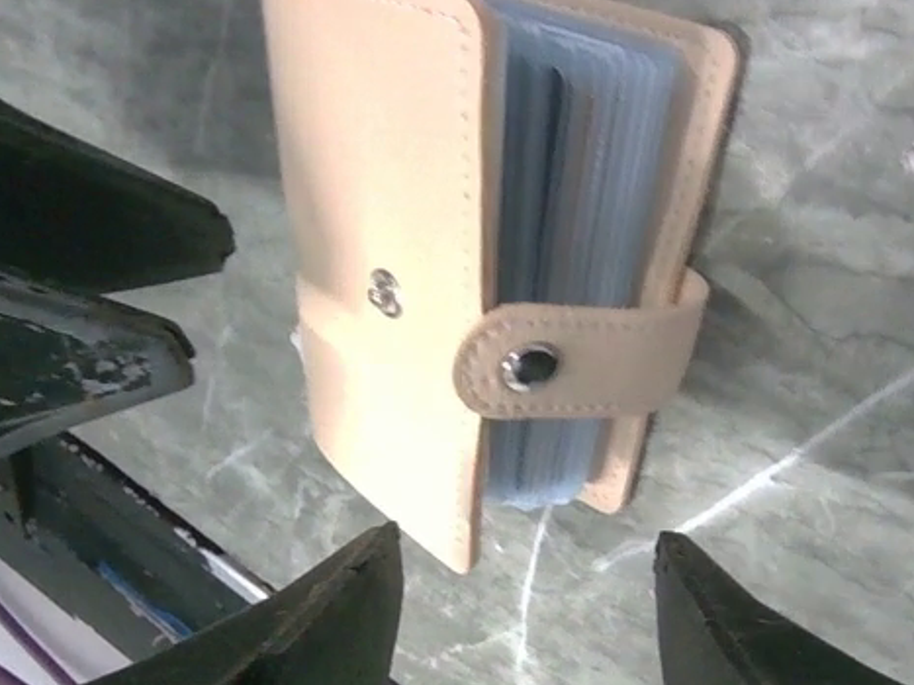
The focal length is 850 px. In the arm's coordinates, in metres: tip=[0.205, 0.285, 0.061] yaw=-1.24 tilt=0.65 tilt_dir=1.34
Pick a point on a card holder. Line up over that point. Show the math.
Card holder: pixel (441, 363)
Going straight down, the gripper lands at: (641, 437)
Gap right in the image ≈ -0.019 m
Gap up in the image ≈ 0.029 m
Image right, in the arm's axes = (cos(yaw), sin(yaw)) = (cos(-1.24), sin(-1.24)) = (0.325, -0.946)
Image up, in the arm's axes = (-sin(yaw), cos(yaw)) = (0.946, 0.325)
Move = gap right · image right + gap up · image up = -0.019 · (0.325, -0.946) + 0.029 · (0.946, 0.325) = (0.021, 0.027) m
Target = tip + move = (0.205, 0.285) + (0.021, 0.027) = (0.226, 0.312) m
Distance to move = √(0.021² + 0.027²) = 0.034 m
Lined up to begin with (within 0.02 m)? 0.034 ≥ 0.02, so no
